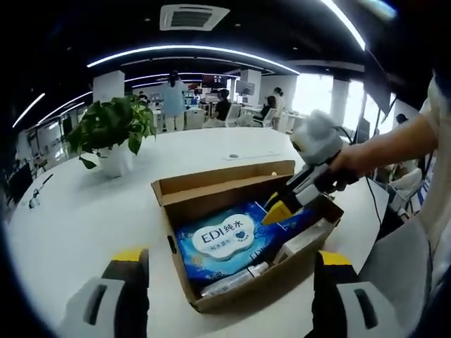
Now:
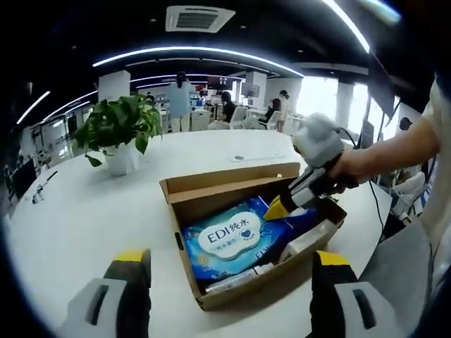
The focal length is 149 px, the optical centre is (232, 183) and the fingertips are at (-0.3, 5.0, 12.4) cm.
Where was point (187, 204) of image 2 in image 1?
[180, 205]
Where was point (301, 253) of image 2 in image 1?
[297, 253]
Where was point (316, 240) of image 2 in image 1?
[313, 240]
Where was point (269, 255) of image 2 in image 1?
[263, 256]
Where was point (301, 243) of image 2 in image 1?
[297, 244]
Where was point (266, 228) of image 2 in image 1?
[260, 230]
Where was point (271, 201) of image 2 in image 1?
[267, 201]
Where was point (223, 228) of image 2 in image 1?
[216, 229]
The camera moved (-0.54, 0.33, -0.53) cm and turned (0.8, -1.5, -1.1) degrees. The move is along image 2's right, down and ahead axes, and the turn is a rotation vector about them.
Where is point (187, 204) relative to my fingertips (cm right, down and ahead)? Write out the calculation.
Same point in image 1: (180, 205)
Lens distortion: small
Without the rotation = (180, 205) rotated by (-0.8, 1.5, 1.1) degrees = (184, 206)
Parallax in x = 184 - 187 = -3 px, too small to triangulate
Depth by eye ≈ 23.5 cm
Right of the camera ≈ -7.3 cm
Down from the camera ≈ 3.4 cm
Offset = (right, down, depth) - fingertips = (-7.3, 3.4, 23.5) - (-0.3, 5.0, 12.4) = (-7.0, -1.6, 11.1) cm
Between the fingers? no
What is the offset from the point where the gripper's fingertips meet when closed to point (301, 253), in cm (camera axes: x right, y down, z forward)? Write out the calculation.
Same point in image 1: (297, 253)
Lens distortion: too large to triangulate
Depth by eye ≈ 17.4 cm
Right of the camera ≈ 9.5 cm
Down from the camera ≈ 9.6 cm
Offset = (right, down, depth) - fingertips = (9.5, 9.6, 17.4) - (-0.3, 5.0, 12.4) = (9.8, 4.6, 5.0) cm
Between the fingers? no
